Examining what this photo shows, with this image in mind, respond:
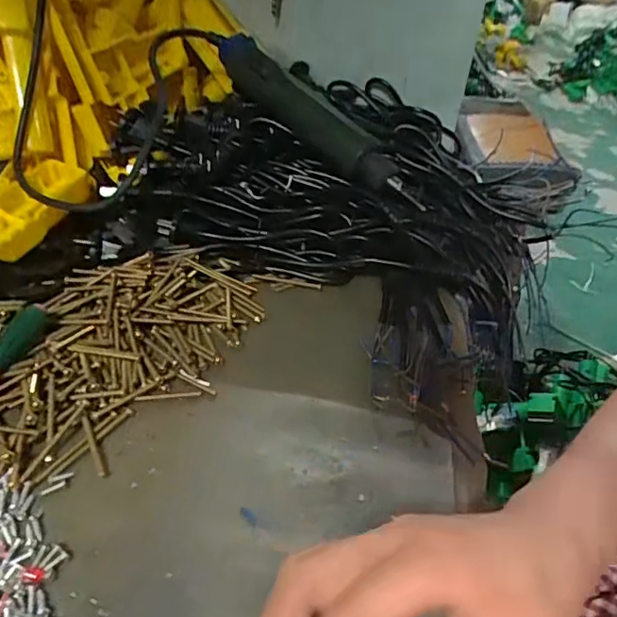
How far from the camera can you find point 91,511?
0.925 feet

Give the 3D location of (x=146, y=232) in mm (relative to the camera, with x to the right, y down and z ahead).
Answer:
(-147, -69, 483)

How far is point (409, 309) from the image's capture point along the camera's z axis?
423mm

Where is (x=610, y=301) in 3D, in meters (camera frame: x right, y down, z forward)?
(0.966, -0.023, 1.699)

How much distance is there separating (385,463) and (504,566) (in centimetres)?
12.7

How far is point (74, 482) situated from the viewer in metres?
0.294

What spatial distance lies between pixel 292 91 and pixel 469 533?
40.4cm

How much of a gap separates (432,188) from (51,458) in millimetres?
413

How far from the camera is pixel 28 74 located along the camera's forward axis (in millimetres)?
458

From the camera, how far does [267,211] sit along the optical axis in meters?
0.467

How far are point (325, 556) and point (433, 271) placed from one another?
0.272 metres

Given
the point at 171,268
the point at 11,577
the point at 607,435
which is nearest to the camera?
the point at 11,577

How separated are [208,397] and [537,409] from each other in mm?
820

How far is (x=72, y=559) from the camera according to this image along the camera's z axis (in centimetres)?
26.2

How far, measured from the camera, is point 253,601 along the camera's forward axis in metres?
0.252

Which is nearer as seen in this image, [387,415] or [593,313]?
[387,415]

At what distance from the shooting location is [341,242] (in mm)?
443

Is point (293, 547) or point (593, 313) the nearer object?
point (293, 547)

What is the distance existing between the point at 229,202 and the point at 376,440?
24.9cm

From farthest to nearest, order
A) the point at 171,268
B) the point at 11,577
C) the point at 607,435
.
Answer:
the point at 171,268
the point at 607,435
the point at 11,577

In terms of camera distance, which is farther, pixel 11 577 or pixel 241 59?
pixel 241 59

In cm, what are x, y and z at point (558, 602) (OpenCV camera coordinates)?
(9.0, 10.6, 19.1)

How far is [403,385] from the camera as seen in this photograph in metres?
0.356
